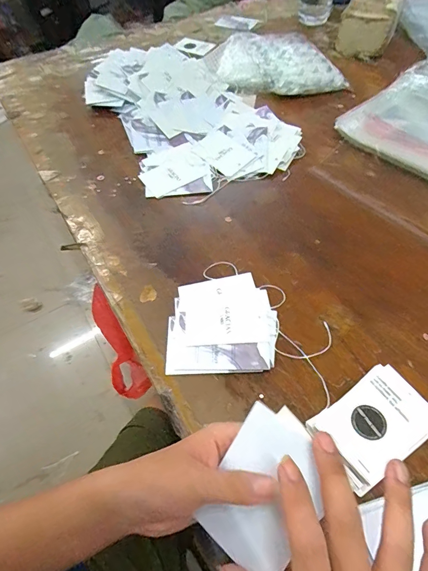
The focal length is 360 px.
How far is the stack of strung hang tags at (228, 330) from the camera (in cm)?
41.2
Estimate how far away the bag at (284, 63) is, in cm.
73.6
